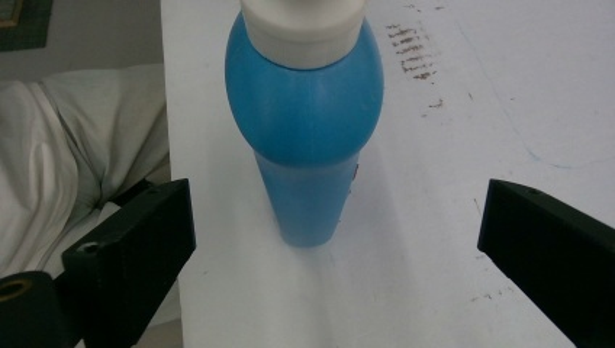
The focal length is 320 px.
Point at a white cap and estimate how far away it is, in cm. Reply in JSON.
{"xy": [302, 31], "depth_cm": 7.2}
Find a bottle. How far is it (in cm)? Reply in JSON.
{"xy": [303, 68], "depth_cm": 8.3}
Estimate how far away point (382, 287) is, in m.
0.227
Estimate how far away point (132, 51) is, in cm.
108.1
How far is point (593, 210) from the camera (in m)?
0.250
